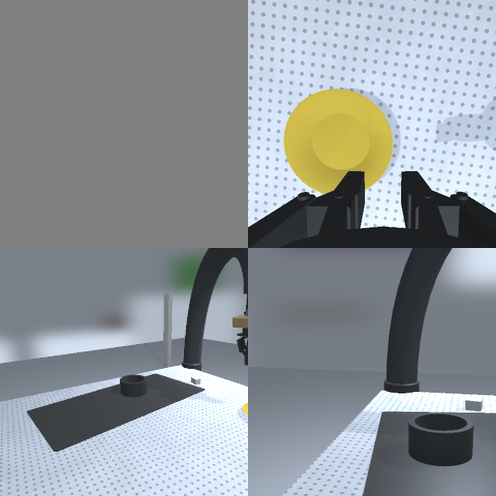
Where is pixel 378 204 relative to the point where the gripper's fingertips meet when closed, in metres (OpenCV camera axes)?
(0.003, 0.076, 0.141)

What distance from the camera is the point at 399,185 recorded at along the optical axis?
0.24 metres

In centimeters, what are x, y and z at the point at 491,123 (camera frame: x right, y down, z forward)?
(16.2, -0.1, 22.3)

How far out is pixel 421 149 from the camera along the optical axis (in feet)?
0.77

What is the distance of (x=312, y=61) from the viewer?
0.23 metres

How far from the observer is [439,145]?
0.23 metres

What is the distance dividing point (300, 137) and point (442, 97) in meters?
0.20

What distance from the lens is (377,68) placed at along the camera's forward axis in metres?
0.23

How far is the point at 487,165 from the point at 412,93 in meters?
0.14

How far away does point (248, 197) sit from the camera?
26.7cm

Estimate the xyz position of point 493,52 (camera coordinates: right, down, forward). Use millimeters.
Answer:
(156, -92, 213)

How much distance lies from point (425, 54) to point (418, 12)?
0.05 m

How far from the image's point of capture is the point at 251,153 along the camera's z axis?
25.7 centimetres

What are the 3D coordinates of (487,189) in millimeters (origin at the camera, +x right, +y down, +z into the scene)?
(164, 92, 235)

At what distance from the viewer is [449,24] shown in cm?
21.3

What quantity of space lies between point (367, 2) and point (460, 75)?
0.15 meters

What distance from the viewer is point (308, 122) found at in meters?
0.23

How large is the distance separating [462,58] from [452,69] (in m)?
0.02

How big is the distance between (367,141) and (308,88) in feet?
0.35
